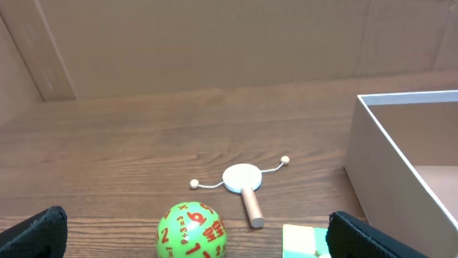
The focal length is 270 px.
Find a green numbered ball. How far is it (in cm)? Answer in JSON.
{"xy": [190, 238], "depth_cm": 21.7}
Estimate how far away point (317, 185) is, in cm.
32.5
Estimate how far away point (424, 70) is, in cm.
54.7
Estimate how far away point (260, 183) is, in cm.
33.5
